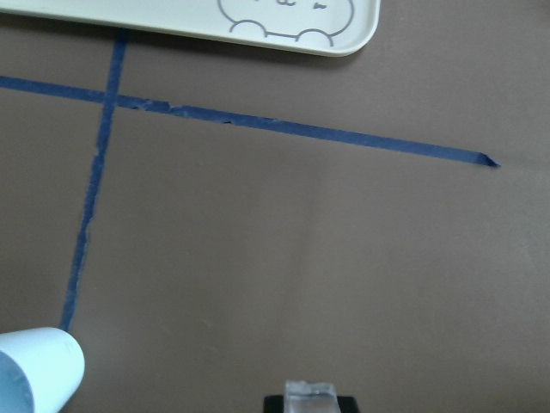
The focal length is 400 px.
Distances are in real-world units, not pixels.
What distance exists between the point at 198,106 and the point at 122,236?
12.0 cm

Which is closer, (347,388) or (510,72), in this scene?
(347,388)

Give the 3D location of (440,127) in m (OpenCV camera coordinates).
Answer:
(0.135, -0.064, 0.326)

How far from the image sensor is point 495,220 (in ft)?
1.056

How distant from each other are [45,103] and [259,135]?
17.5 centimetres

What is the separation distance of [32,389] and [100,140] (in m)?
0.183

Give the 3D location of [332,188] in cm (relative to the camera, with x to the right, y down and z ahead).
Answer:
(4.5, -1.4, 32.1)

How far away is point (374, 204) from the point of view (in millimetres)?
321

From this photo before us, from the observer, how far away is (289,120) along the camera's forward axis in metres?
0.324

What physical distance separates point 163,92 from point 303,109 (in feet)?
0.376

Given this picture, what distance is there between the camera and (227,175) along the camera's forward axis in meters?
0.319

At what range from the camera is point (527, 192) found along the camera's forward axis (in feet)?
1.064

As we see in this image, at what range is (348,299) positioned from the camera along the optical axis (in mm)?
315

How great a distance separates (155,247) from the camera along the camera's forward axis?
0.314 meters

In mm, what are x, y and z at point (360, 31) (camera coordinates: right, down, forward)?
(70, -143, 327)

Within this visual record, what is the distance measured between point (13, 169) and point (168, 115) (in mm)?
130

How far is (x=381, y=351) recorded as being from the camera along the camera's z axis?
1.025 ft

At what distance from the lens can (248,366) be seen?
1.014ft

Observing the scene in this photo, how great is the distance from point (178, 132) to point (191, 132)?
10 mm
